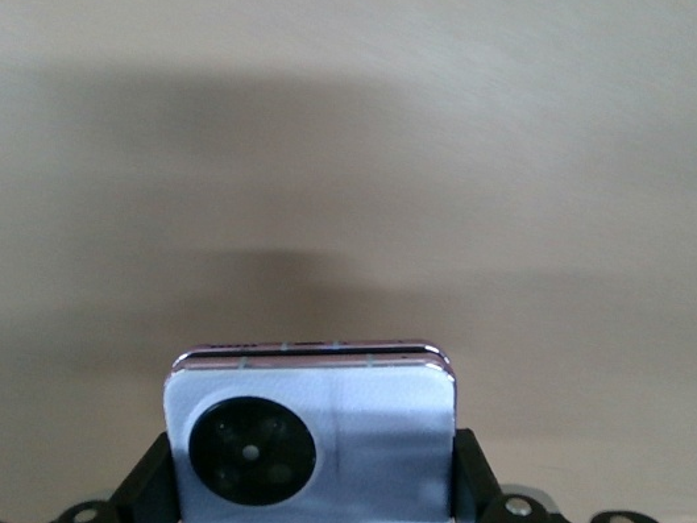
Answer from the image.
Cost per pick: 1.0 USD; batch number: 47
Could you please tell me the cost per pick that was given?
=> 1.0 USD
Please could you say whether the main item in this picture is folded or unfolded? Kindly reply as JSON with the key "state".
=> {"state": "folded"}
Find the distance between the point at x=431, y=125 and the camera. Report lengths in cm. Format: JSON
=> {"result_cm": 21.9}
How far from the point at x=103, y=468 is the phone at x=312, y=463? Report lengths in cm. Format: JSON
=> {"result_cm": 19.8}
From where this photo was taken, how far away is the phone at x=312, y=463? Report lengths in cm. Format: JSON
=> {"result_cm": 13.0}
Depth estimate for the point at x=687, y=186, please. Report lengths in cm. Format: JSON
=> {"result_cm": 22.5}
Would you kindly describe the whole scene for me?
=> A pale, bluish-white phone with pinkish metal edges and a large round black camera module is at the bottom of the view, with black gripper parts on either side. Behind it is a plain beige-grey surface with soft, blurry shadows across it. No other objects stand out.
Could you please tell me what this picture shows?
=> The picture shows a pale phone with a round black camera module between two black gripper fingers, in front of a plain beige-grey surface.
